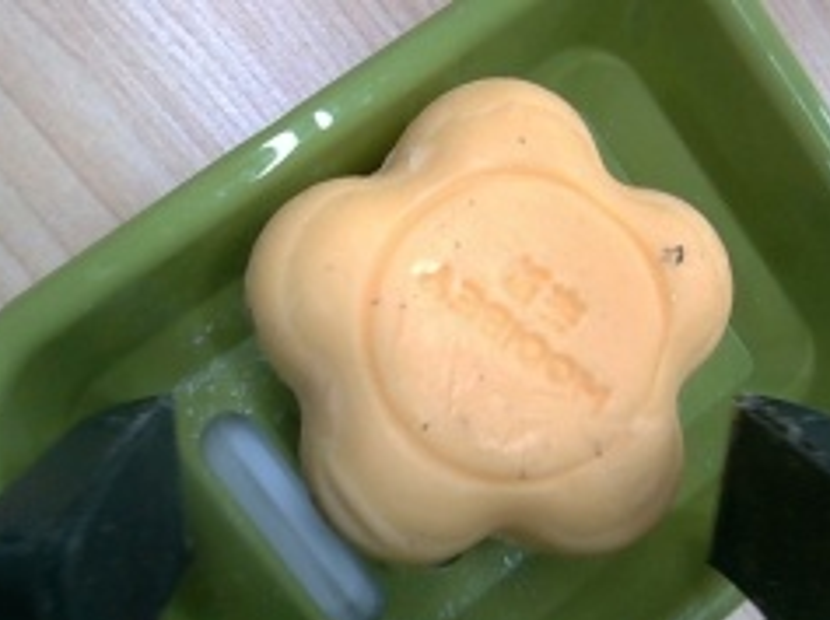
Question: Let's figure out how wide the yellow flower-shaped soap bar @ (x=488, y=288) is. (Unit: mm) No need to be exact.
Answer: 49 millimeters

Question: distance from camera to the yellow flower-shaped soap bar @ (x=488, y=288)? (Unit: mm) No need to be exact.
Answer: 76 millimeters

